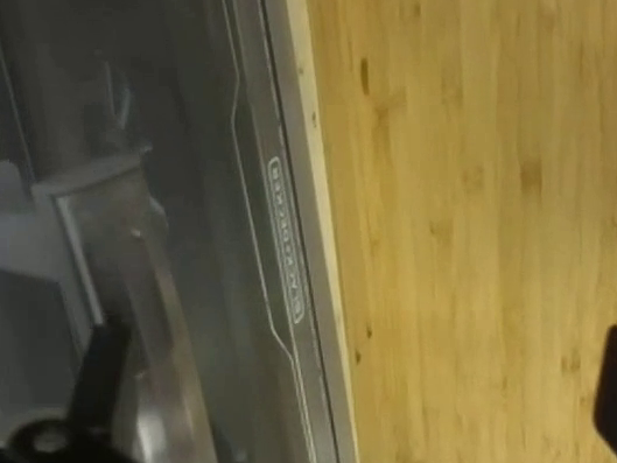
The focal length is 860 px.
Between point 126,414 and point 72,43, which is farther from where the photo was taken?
point 72,43

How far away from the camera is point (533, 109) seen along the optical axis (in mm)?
373

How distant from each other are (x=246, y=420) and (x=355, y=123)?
143mm

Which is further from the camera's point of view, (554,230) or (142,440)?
(554,230)

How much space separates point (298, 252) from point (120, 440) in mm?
221

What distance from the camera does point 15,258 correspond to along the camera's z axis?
0.189 m

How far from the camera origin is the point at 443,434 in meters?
0.432

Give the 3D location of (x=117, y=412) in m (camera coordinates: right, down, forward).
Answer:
(-0.028, 0.027, 0.123)

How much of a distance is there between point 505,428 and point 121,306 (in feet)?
0.983

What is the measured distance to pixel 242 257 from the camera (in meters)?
0.353

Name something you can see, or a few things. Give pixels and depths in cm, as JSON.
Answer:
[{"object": "door handle", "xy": [168, 372], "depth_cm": 17.0}]

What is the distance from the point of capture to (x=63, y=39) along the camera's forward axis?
33.5cm

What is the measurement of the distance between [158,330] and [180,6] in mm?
191

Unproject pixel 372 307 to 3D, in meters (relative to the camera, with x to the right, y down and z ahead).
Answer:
(0.030, 0.037, 0.421)

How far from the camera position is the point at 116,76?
1.113 ft

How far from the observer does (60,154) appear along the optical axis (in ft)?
1.153

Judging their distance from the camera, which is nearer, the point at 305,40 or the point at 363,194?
the point at 305,40

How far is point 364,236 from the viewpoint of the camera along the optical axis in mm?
412
